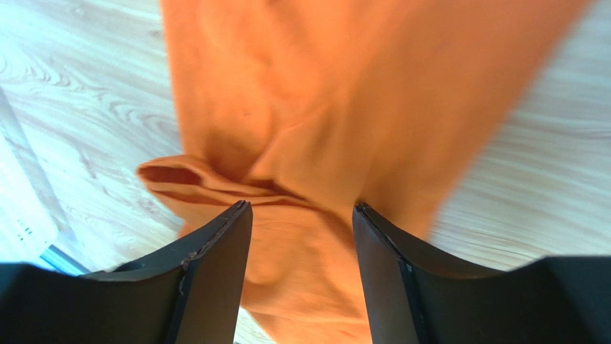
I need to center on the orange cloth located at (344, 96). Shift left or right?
right
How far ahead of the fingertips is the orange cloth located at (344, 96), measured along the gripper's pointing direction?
3.3 cm
